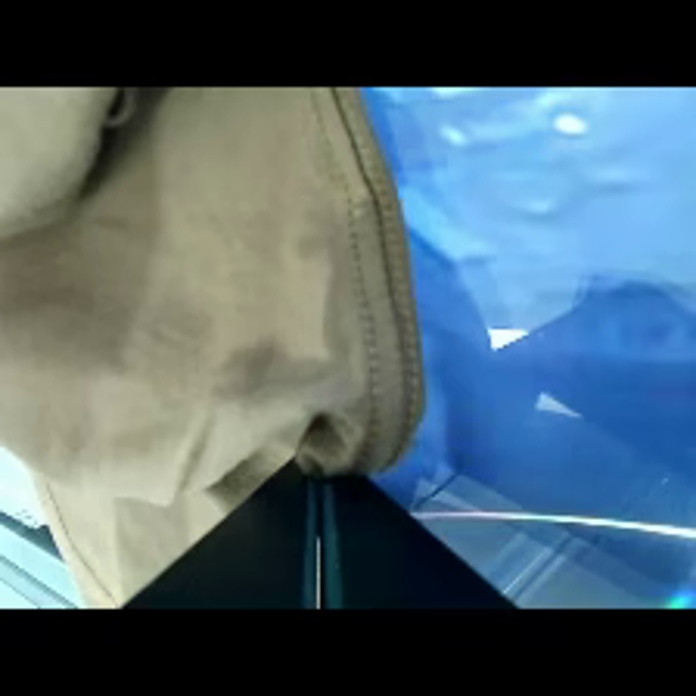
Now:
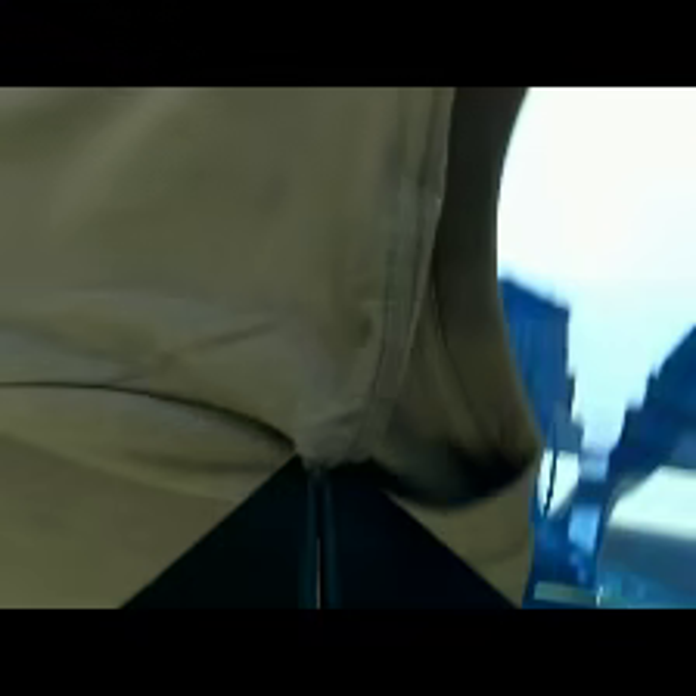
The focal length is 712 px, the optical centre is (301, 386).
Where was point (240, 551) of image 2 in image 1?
on the gripper
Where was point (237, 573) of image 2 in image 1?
on the gripper
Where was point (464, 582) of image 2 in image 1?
on the gripper
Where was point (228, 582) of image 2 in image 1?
on the gripper
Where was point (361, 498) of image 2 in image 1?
on the gripper
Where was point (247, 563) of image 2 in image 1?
on the gripper
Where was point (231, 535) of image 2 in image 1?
on the gripper
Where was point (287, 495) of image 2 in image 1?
on the gripper
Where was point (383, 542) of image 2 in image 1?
on the gripper
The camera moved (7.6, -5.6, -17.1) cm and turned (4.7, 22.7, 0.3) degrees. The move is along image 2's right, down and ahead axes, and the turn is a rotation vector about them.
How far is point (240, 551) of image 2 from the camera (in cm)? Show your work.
Match in image 1: it moves with the camera, so can't triangulate
Estimated depth ≈ 11.4 cm
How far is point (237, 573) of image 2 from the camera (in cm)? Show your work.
Match in image 1: it moves with the camera, so can't triangulate
Estimated depth ≈ 10.6 cm
